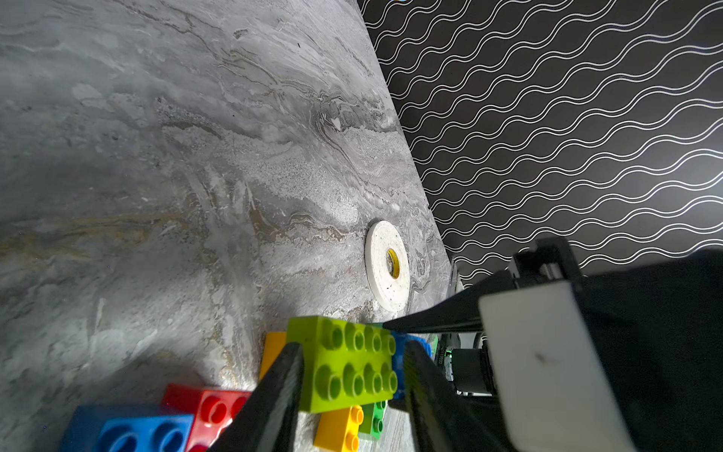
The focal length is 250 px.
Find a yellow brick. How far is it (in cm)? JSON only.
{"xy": [337, 434], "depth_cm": 19.5}
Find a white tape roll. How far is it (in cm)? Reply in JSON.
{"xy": [385, 253], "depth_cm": 36.0}
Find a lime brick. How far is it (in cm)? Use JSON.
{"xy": [350, 375], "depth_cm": 10.9}
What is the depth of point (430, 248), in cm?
56.8
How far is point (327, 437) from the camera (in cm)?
19.8
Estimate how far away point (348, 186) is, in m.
0.34
